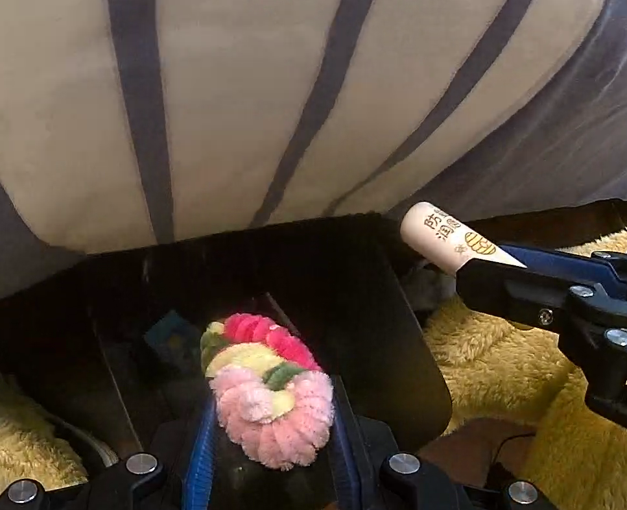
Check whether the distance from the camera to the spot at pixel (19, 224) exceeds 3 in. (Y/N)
Y

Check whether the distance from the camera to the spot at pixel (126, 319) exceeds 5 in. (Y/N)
Y

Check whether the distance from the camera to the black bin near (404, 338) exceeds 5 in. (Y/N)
Y

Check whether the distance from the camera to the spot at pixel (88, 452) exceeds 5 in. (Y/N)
Y

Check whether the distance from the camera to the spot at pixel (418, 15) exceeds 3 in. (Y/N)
Y

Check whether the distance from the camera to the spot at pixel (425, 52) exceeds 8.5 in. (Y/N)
N

